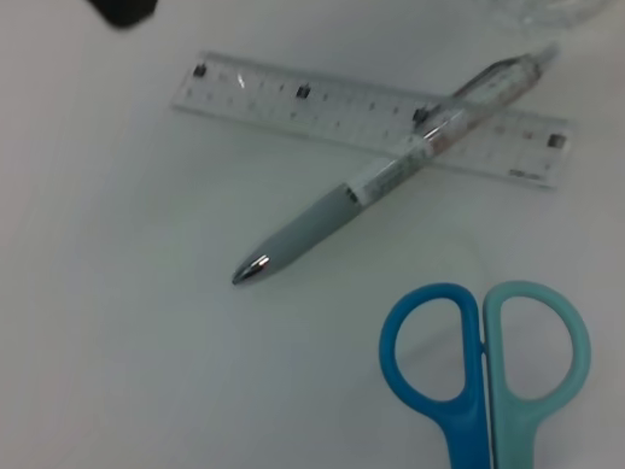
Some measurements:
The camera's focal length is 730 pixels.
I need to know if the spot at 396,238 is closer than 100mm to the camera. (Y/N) N
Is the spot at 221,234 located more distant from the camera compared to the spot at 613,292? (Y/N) Y
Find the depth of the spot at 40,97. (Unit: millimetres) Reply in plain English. About 327mm.
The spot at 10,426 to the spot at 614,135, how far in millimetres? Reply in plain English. approx 248mm
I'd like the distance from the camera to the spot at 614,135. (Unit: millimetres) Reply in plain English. Depth: 266mm.
